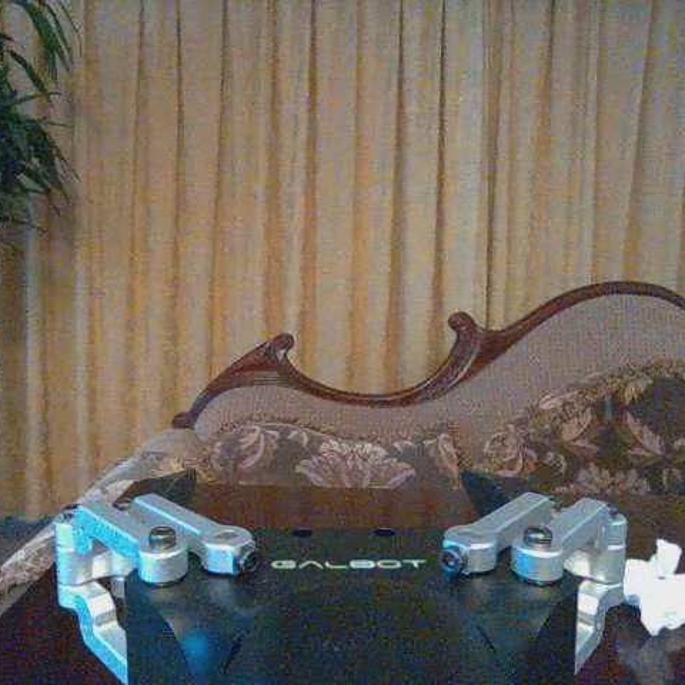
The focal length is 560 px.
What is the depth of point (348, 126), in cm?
221.0
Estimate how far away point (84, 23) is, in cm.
220.0
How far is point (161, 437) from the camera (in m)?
1.69
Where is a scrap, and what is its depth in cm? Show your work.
Pixel: (660, 585)
Edges: (647, 561), (676, 626)
Apparent span = sqrt((676 - 647)^2 + (626 - 561)^2) = 71 px
True span: about 4.2 cm
Distance from the camera = focal length * true span / apparent span = 560 * 4.2 / 71 = 33.1 cm
